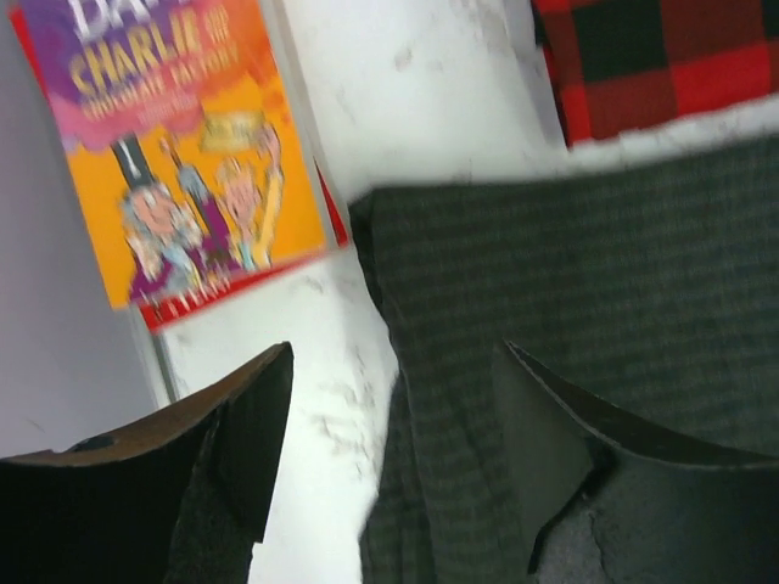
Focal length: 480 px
**Question:** Which side edge of the image is the colourful book at (199, 187) not close to, right or left?
(A) left (B) right
**Answer:** B

**Question:** Is the colourful book at (199, 187) farther from the left or right edge of the photo?
(A) right (B) left
**Answer:** A

